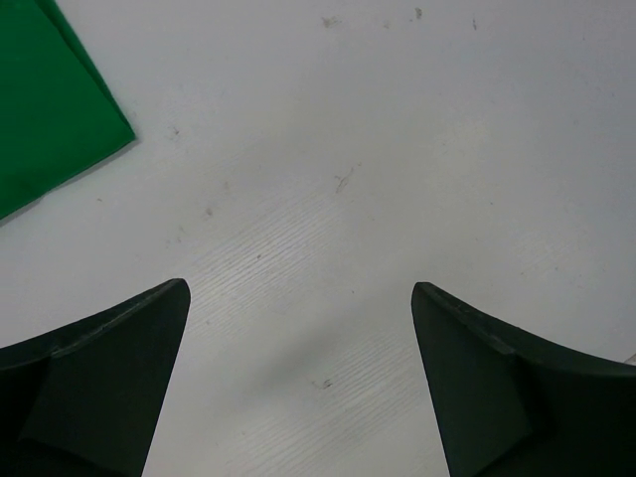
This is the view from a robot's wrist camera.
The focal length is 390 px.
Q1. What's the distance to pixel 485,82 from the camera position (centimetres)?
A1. Depth: 39.6 centimetres.

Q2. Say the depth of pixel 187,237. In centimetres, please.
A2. It's about 36.1 centimetres away.

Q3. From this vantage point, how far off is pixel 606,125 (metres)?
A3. Somewhere near 0.396 metres.

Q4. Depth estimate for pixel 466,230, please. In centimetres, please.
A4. Roughly 37.4 centimetres from the viewpoint.

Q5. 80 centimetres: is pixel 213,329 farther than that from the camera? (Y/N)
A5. N.

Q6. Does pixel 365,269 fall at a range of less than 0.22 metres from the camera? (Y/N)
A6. N.

